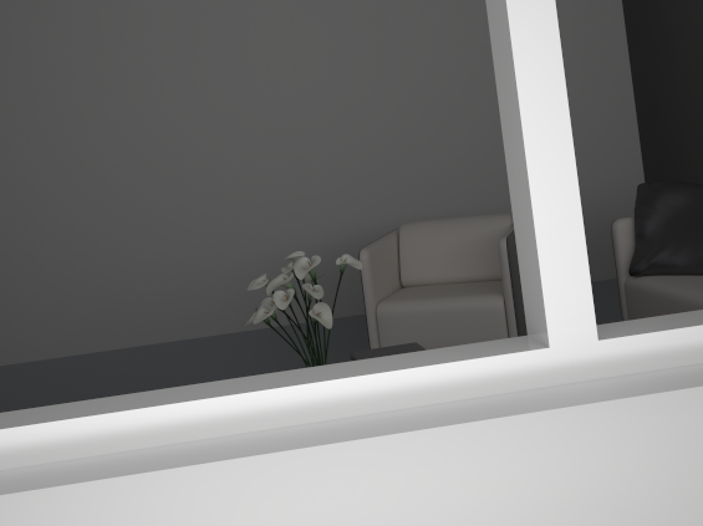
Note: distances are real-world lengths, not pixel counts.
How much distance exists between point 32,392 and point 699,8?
6446mm

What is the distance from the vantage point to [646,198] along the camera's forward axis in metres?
5.58

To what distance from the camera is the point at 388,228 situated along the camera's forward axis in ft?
24.7

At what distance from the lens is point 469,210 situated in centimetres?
759

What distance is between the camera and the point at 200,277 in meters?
7.35

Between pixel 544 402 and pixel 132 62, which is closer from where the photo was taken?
pixel 544 402

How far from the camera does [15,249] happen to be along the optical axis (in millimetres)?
7145

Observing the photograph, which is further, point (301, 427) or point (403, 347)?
point (403, 347)

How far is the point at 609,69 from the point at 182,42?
117 inches

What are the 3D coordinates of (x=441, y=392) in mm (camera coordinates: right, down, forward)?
(138, 197, 1756)

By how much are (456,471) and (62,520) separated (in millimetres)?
714

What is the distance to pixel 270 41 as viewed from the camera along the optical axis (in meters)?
7.25

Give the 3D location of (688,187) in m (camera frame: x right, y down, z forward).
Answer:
(1.66, -0.38, 5.50)

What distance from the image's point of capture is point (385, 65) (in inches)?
291

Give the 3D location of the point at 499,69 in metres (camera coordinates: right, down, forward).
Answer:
(0.24, -0.32, 1.80)

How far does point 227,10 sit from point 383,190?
1.62 meters

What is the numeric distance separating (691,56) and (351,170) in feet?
13.1

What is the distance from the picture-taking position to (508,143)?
71.5 inches

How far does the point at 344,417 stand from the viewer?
1.74 metres

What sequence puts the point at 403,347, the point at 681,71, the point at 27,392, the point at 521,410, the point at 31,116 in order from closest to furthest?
the point at 521,410
the point at 403,347
the point at 27,392
the point at 31,116
the point at 681,71

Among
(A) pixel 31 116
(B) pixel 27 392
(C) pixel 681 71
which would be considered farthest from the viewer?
(C) pixel 681 71

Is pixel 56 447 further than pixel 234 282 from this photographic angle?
No

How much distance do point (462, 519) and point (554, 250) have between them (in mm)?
616
